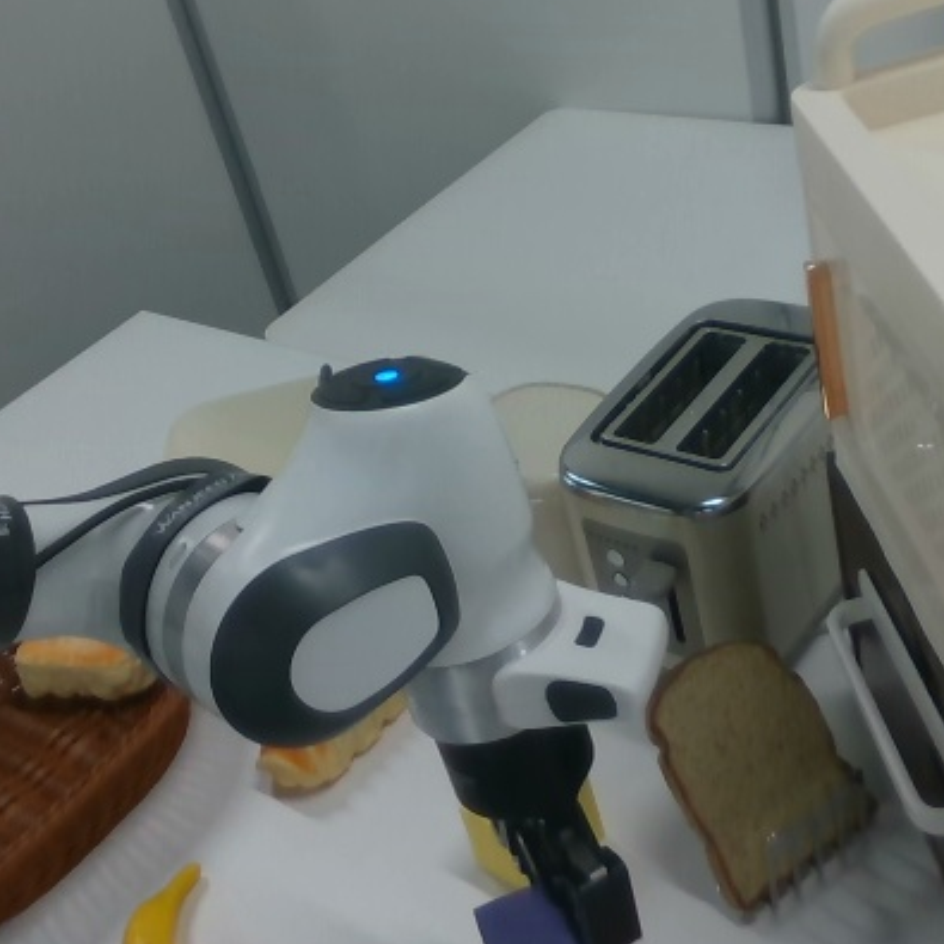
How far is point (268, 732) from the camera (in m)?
0.594
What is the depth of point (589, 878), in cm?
69.2
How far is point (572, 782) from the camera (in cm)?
70.5
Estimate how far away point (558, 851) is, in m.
0.708
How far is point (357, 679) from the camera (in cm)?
59.5
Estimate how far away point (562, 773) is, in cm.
70.1
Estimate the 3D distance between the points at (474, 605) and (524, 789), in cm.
11.0
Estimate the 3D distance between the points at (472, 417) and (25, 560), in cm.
20.4
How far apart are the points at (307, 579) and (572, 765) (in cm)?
19.6
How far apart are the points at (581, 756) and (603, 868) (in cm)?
5.3
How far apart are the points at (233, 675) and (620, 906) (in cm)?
24.8
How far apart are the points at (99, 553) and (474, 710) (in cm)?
18.5
